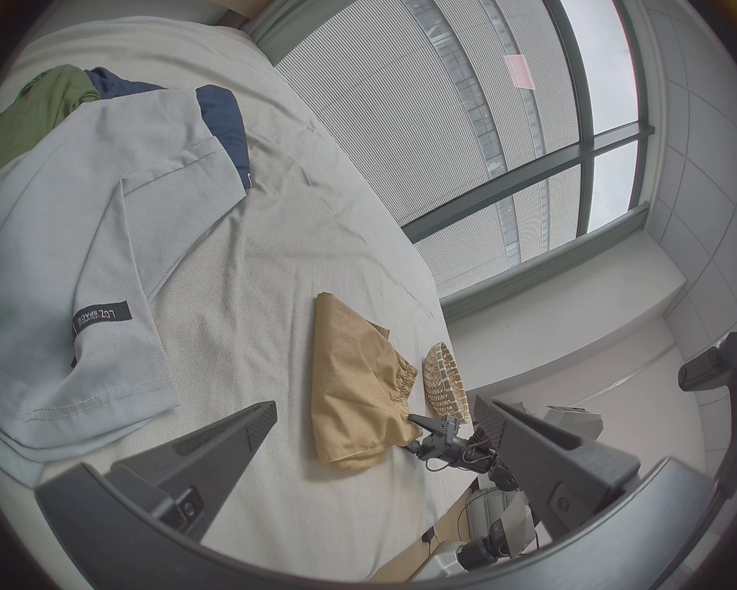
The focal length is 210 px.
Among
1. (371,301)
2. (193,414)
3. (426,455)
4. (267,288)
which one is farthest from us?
(371,301)

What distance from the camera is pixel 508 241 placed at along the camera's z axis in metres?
1.592

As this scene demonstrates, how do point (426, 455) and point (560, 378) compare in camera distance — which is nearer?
point (426, 455)

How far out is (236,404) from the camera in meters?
0.175

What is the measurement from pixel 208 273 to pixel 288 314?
0.393ft

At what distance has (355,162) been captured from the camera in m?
1.114

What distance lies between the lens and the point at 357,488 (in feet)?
0.795

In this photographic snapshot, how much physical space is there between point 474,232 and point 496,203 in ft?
0.898

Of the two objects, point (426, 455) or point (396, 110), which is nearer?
point (426, 455)

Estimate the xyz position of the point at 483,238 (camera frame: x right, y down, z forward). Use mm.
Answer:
(923, -455, 1555)

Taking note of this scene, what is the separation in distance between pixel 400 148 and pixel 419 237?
2.061 feet

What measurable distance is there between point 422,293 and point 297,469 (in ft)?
3.179

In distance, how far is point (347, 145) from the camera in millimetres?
1031

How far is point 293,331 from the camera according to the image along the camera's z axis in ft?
0.931

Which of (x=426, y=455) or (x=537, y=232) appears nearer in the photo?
(x=426, y=455)

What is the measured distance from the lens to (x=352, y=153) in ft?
3.513

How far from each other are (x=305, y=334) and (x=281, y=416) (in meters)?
0.120

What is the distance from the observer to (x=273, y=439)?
0.626 ft

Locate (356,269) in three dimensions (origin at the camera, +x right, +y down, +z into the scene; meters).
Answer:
(-0.029, -0.063, 0.526)

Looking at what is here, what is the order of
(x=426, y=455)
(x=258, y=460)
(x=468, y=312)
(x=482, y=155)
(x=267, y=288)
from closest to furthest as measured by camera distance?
(x=258, y=460)
(x=267, y=288)
(x=426, y=455)
(x=482, y=155)
(x=468, y=312)

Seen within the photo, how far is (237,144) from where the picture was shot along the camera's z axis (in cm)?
27.6

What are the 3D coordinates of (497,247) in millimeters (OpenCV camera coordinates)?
(1116, -410, 1637)

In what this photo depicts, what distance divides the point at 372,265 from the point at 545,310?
204.9cm
